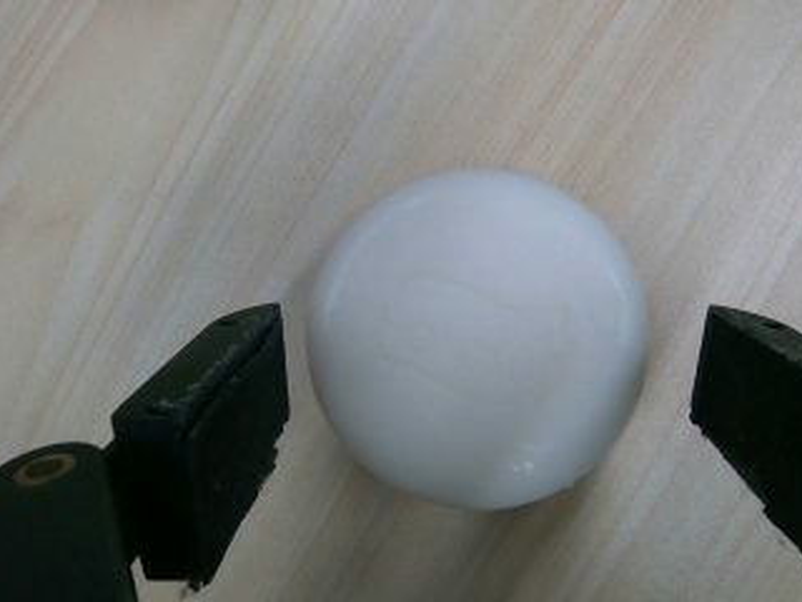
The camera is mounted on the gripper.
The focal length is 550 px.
**Before I pick it up, is the white soap bar wider than 0.03 m? Reply YES or NO.**
YES

**i need the depth for the white soap bar
Give it in metres. Roughly is fine.**
It's roughly 0.10 m from the lens.

